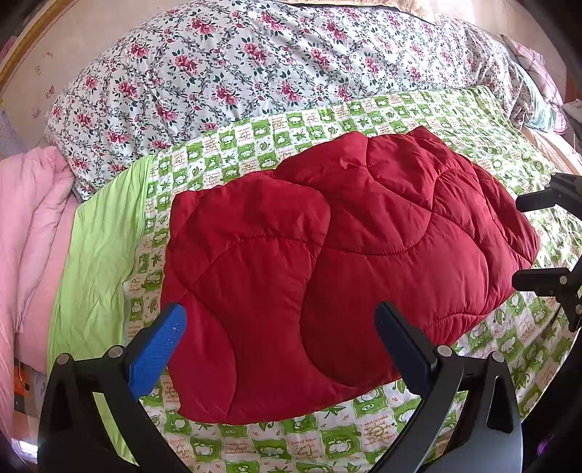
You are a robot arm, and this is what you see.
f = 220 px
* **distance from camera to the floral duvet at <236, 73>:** 0.39 m.
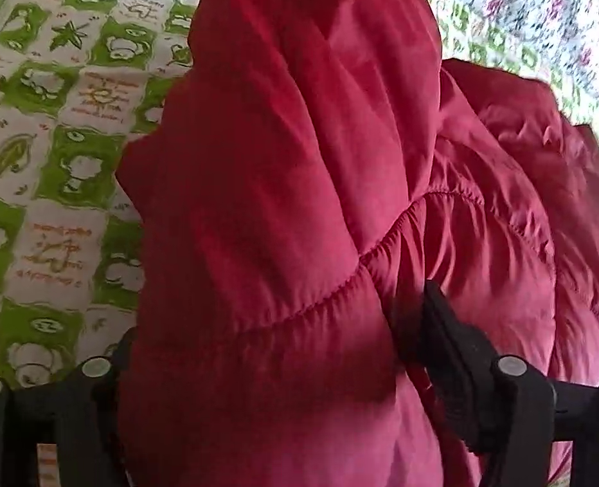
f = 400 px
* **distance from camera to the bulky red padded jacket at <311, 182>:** 0.09 m.
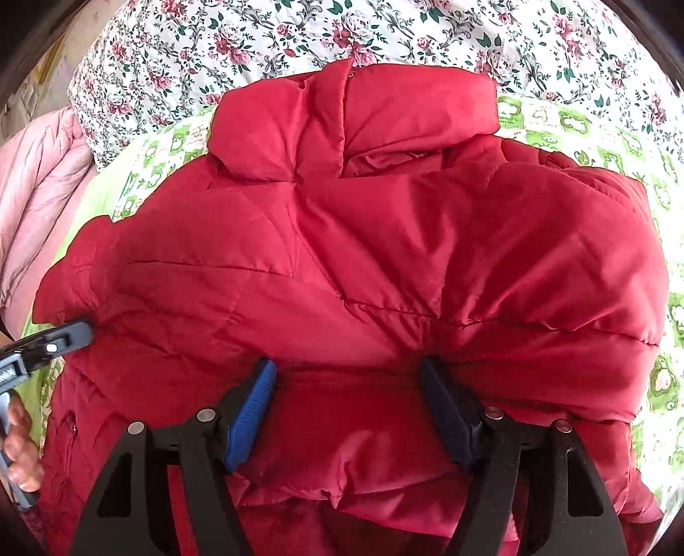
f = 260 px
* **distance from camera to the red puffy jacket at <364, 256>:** 0.11 m.
